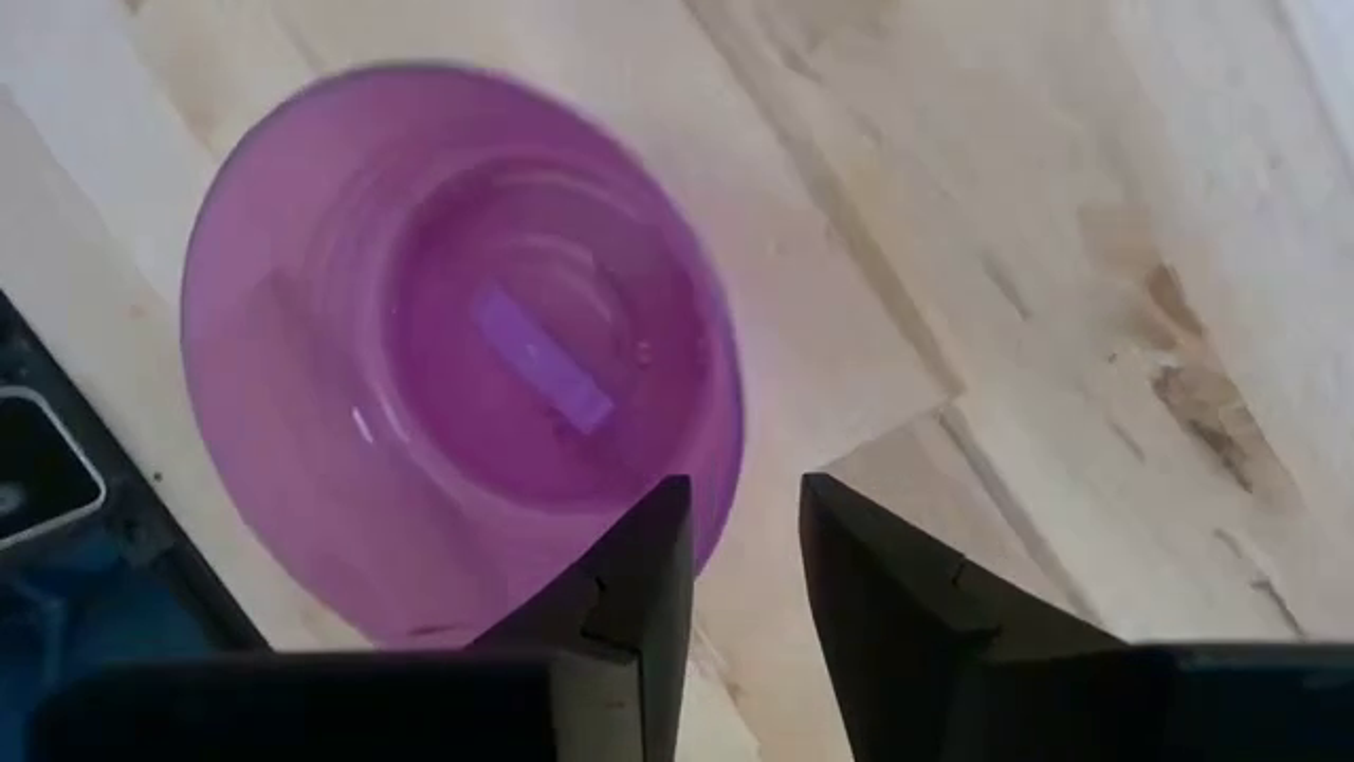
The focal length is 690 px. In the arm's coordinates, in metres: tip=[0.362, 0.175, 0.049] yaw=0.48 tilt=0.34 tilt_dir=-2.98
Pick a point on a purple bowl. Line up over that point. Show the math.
Purple bowl: pixel (462, 358)
Spot straight below the gripper: (811, 406)
Error right in the picture ≈ -0.089 m
Error up in the picture ≈ 0.006 m
Picture right, in the arm's axes = (cos(yaw), sin(yaw)) = (cos(0.48), sin(0.48)) = (0.887, 0.462)
Picture up, in the arm's axes = (-sin(yaw), cos(yaw)) = (-0.462, 0.887)
Move = error right · picture right + error up · picture up = -0.089 · (0.887, 0.462) + 0.006 · (-0.462, 0.887) = (-0.082, -0.036) m
New position = tip + move = (0.362, 0.175) + (-0.082, -0.036) = (0.280, 0.139) m
Distance to move = √((-0.082)² + (-0.036)²) = 0.090 m
Lined up to begin with (within 0.02 m)? 0.090 ≥ 0.02, so no
